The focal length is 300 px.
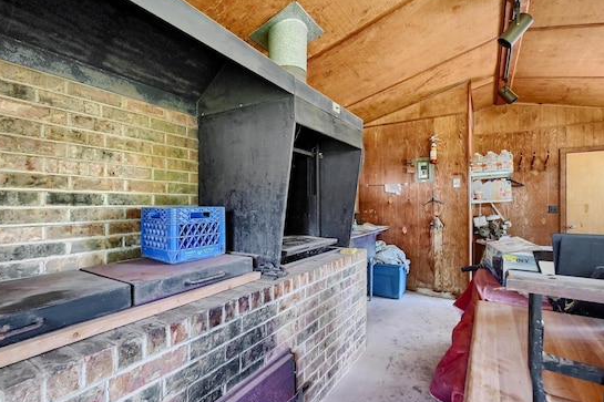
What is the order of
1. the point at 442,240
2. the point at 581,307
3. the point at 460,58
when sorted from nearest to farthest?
1. the point at 581,307
2. the point at 460,58
3. the point at 442,240

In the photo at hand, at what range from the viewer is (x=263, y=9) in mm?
1790

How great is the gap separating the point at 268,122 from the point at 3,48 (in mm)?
1018

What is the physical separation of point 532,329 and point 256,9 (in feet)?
6.53

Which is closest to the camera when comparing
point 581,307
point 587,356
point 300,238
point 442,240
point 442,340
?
point 587,356

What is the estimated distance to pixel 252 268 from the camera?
1494mm

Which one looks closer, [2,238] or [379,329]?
[2,238]

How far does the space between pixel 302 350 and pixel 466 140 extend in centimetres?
355

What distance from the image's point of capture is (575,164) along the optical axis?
13.6 ft

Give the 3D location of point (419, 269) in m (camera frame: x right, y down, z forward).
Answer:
(1.67, 0.98, 4.17)

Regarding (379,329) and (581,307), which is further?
(379,329)

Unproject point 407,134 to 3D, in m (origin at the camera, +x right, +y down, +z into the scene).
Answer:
(1.54, -0.97, 4.31)

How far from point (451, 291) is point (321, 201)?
2661mm

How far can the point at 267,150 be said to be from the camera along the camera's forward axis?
1.54 meters

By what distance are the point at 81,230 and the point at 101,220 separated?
0.28ft

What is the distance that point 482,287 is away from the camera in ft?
6.77

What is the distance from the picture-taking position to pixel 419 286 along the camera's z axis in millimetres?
4158

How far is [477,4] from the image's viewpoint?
2.43m

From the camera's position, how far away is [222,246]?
1522mm

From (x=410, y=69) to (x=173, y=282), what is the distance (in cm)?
318

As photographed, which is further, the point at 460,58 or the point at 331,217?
the point at 460,58

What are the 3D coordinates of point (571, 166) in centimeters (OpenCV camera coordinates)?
(383, -49, 417)

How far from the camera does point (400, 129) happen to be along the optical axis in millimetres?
4361
